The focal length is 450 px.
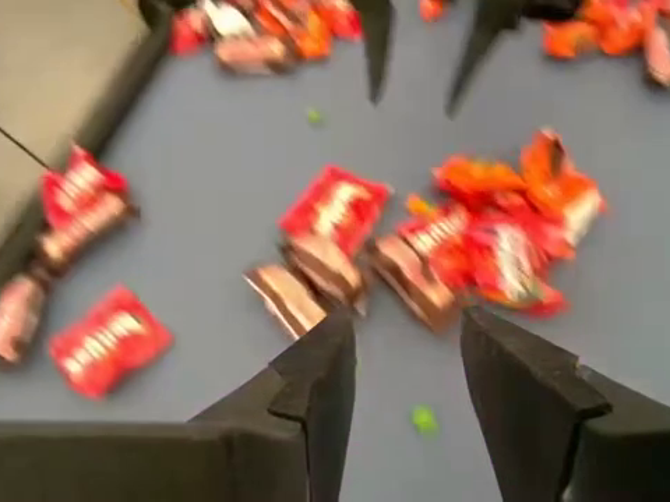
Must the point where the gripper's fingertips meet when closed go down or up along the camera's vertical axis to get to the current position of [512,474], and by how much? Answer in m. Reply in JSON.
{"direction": "down", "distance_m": 0.018}

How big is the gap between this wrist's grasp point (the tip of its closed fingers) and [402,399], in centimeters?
22.4

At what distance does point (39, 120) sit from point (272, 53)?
1976 millimetres

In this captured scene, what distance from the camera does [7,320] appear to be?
0.383m

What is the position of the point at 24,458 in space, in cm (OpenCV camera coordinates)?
(-2.4, 1.6, 3.6)

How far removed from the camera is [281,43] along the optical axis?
0.520 meters

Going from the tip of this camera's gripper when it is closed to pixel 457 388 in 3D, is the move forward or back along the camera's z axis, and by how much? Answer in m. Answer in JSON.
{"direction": "forward", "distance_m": 0.202}

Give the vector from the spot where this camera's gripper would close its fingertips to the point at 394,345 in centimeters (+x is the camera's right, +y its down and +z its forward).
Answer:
(2.7, 5.0, 22.7)

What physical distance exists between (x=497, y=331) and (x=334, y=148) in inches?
15.13

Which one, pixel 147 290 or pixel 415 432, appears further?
pixel 147 290

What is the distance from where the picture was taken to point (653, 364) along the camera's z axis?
0.294 meters

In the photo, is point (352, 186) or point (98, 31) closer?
point (352, 186)

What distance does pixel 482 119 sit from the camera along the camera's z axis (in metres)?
0.438

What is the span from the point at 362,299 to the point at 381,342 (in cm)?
3.6

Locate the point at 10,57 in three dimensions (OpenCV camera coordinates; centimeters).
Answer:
(-159.3, -95.2, 232.6)

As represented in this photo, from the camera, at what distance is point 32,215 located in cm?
45.0

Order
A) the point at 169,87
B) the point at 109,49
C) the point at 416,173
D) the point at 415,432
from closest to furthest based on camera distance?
the point at 415,432 → the point at 416,173 → the point at 169,87 → the point at 109,49

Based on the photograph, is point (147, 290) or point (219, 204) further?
point (219, 204)

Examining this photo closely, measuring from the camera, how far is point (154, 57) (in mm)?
568

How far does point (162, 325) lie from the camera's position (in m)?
0.379

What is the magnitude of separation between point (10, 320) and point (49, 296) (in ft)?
0.124

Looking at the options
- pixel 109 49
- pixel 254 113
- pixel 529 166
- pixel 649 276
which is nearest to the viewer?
pixel 649 276

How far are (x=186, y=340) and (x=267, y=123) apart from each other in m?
0.244

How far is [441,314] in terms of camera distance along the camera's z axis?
0.319 metres

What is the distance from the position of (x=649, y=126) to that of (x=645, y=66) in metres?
0.085

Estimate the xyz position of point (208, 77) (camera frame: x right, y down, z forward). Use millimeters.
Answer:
(-148, -206, 546)

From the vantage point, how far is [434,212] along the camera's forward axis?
1.261ft
